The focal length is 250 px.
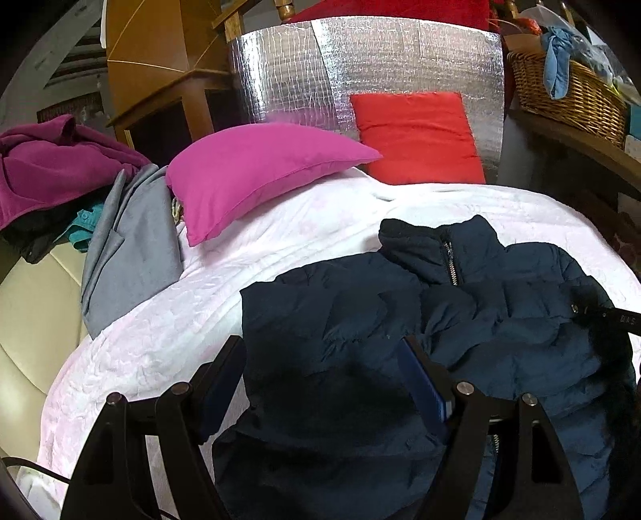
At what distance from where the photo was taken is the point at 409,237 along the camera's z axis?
0.289 meters

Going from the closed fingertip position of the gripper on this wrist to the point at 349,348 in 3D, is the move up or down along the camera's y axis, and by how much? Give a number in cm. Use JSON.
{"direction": "down", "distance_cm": 3.3}

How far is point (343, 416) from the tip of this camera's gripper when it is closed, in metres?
0.085

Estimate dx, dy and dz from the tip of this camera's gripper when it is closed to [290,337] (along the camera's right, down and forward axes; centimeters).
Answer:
(-2.8, 2.6, 9.3)

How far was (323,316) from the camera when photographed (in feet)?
0.822

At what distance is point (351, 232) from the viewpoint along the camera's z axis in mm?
447

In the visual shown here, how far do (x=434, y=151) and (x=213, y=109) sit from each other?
2.355 feet

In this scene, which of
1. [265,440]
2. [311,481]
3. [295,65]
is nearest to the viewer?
[311,481]

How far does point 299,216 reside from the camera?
1.511 feet

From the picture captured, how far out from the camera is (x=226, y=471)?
0.144m

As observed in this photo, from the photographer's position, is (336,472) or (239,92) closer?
(336,472)

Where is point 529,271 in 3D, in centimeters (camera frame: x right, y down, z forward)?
(28.6, -0.2, 24.3)

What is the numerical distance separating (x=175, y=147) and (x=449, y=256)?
0.835m

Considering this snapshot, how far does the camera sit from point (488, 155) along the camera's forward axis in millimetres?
720

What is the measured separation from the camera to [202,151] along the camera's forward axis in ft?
1.296

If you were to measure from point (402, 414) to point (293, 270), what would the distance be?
223 mm

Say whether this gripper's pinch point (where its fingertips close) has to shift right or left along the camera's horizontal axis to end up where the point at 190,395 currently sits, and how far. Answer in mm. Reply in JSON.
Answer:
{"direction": "left", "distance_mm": 45}

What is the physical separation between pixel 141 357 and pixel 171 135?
0.705 meters

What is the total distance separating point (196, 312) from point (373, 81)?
0.865m

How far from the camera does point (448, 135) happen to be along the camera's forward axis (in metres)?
0.603

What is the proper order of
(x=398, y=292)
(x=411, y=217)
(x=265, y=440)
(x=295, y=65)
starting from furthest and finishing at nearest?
1. (x=295, y=65)
2. (x=411, y=217)
3. (x=398, y=292)
4. (x=265, y=440)

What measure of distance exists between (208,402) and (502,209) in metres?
0.602

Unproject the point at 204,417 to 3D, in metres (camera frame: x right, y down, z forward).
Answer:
(-0.039, 0.048, 0.064)

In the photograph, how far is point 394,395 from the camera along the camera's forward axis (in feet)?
0.574

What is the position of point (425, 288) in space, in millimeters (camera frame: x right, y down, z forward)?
(125, 18, 273)

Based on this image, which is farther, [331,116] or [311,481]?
[331,116]
